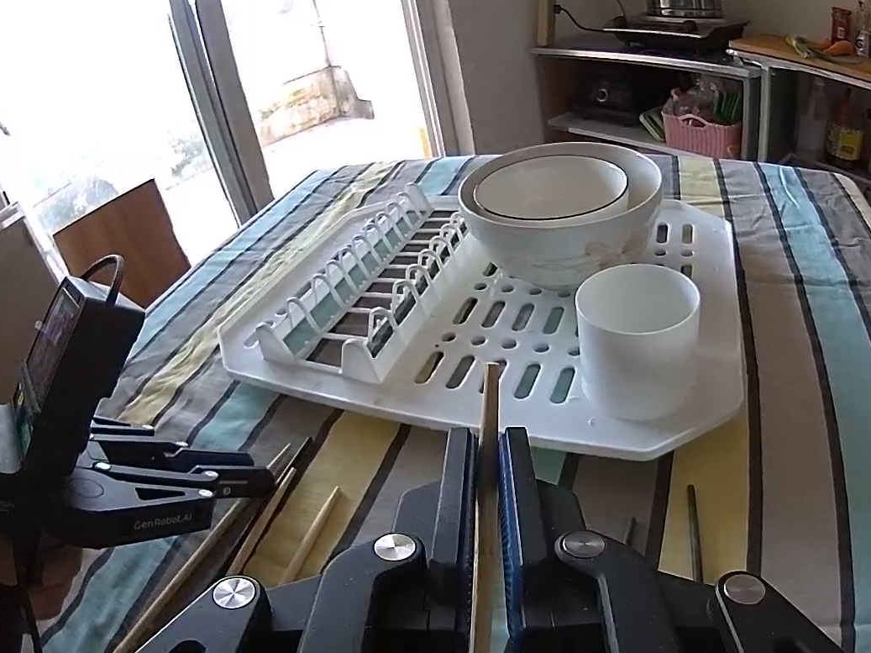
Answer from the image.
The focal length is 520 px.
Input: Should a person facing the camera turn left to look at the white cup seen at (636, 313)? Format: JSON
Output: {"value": "yes"}
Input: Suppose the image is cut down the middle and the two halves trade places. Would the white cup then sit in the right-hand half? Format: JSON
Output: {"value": "no"}
